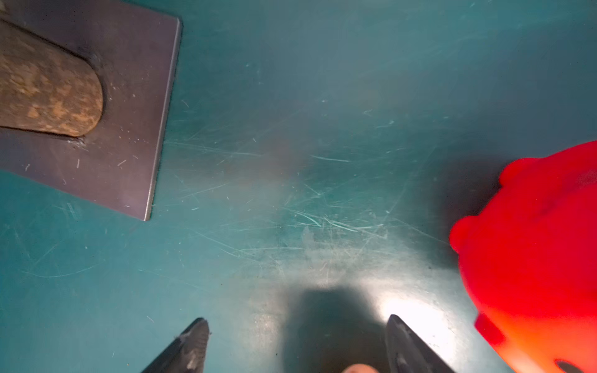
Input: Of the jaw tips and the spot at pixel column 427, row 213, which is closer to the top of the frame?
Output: the spot at pixel column 427, row 213
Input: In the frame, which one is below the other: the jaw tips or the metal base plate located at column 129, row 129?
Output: the jaw tips
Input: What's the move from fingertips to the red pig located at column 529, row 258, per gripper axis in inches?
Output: 4.0 right, then 0.9 up, then 0.3 forward
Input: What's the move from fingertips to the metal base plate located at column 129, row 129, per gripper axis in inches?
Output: 5.2 left, then 2.3 up, then 4.3 forward
